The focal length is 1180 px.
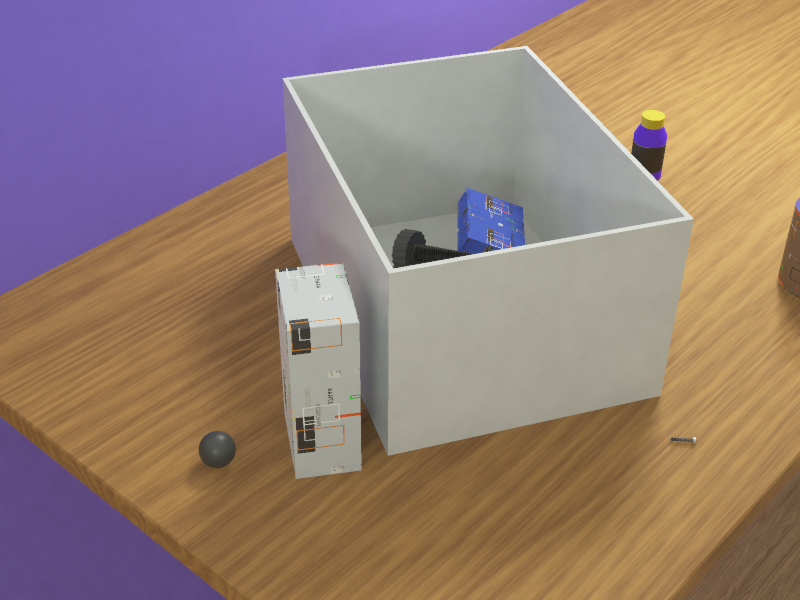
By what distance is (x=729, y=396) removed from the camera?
1.236 meters

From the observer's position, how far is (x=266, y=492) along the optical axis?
1.119 m

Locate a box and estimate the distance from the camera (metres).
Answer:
(320, 368), 1.057 metres

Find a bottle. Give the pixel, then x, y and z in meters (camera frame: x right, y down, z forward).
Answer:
(650,142), at (0.329, -0.207, 1.547)

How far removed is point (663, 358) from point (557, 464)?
0.530ft

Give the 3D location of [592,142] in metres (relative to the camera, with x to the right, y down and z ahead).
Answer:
(0.208, -0.170, 1.271)

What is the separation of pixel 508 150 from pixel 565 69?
1.430 ft

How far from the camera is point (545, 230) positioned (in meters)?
1.442

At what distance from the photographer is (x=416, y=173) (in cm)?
145.9

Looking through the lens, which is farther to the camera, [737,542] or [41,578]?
[737,542]

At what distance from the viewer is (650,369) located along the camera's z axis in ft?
3.962

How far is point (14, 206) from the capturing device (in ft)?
4.366

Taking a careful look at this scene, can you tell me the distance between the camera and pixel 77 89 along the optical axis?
133.0 centimetres

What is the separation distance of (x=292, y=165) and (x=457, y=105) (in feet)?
0.707

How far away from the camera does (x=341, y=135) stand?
1394 millimetres

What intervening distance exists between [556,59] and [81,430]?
104.4cm

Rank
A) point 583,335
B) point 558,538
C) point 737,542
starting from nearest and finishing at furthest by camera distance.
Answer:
point 558,538, point 583,335, point 737,542

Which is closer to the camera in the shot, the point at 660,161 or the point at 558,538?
the point at 558,538

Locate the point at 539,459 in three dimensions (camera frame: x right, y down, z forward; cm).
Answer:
(13.7, 15.7, 115.8)
